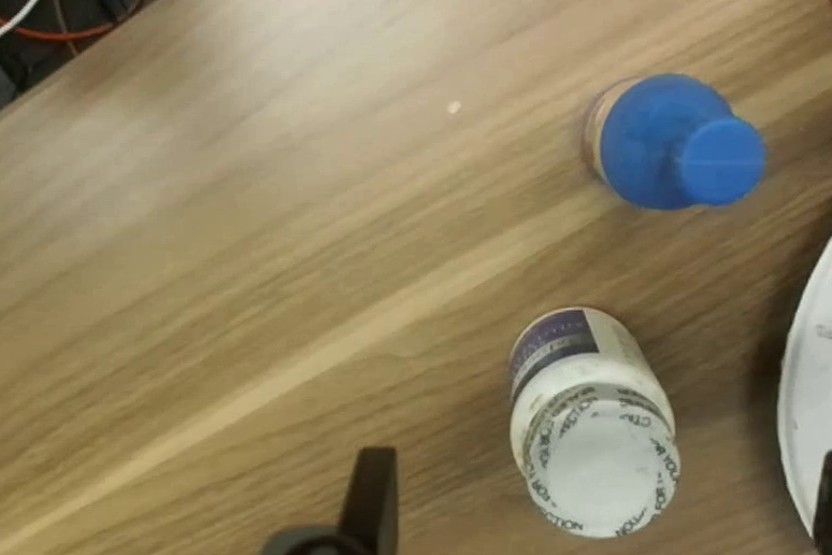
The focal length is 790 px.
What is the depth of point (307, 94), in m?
0.255
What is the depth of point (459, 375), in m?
0.284
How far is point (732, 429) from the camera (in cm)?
28.6
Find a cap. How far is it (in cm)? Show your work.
Pixel: (599, 445)
Edge pixels: (602, 385), (602, 537)
Span in the image = 537 − 385 = 152 px
True span ≈ 4.1 cm
Distance = focal length × true span / span in the image = 790 × 4.1 / 152 = 21.3 cm
